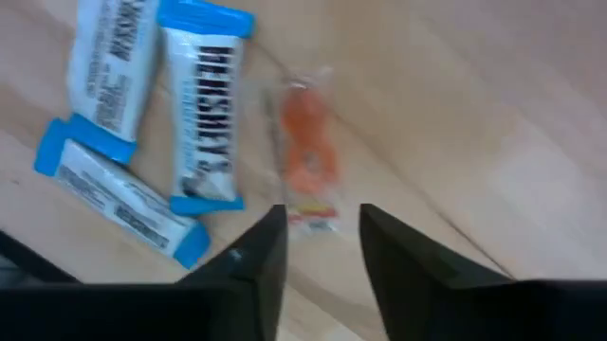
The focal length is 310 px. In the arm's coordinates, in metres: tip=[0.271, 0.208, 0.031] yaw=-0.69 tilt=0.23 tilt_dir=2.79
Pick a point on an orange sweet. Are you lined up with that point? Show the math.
Orange sweet: at (308, 151)
Spot straight below the gripper: (341, 179)
Offset right in the image ≈ -0.014 m
Offset up in the image ≈ 0.013 m
Image right, in the arm's axes = (cos(yaw), sin(yaw)) = (cos(-0.69), sin(-0.69)) = (0.771, -0.637)
Image up, in the arm's axes = (-sin(yaw), cos(yaw)) = (0.637, 0.771)
Move = offset right × image right + offset up × image up = -0.014 × (0.771, -0.637) + 0.013 × (0.637, 0.771) = (-0.003, 0.019) m
Target = tip + move = (0.271, 0.208) + (-0.003, 0.019) = (0.268, 0.227) m
Length of the move = √((-0.003)² + 0.019²) = 0.019 m
Lined up (within 0.02 m)? 0.019 < 0.02, so yes
